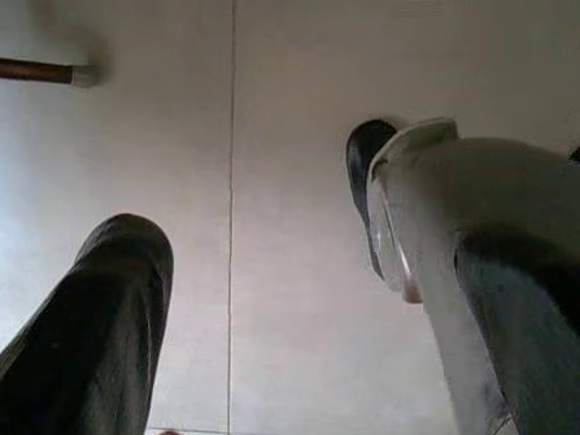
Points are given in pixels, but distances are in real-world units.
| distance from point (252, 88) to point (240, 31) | 6 cm |
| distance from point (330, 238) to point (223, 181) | 14 cm |
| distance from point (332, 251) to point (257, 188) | 12 cm |
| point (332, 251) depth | 64 cm |
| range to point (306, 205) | 63 cm |
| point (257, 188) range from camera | 62 cm |
